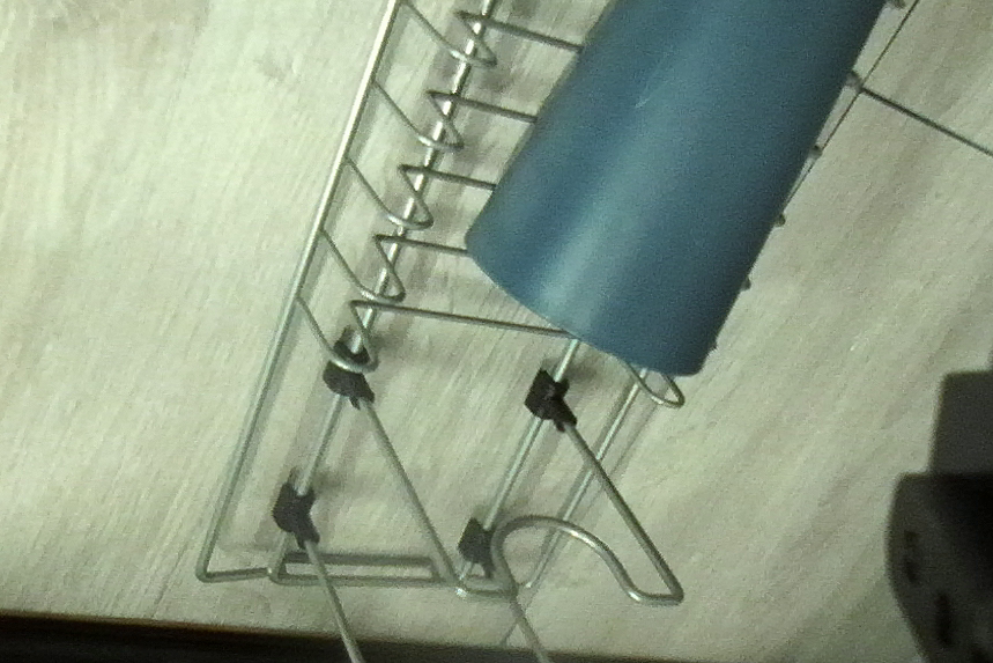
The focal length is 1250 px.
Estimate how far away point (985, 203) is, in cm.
54.8
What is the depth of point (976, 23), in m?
0.483
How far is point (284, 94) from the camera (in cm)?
39.6
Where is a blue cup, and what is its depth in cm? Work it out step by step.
Location: (622, 228)
Edges: (595, 26), (807, 154)
Span in pixels = sqrt((807 - 595)**2 + (154 - 26)**2) = 248 px
True span ~ 6.5 cm
Distance from the camera = focal length * true span / span in pixels = 1250 * 6.5 / 248 = 32.8 cm
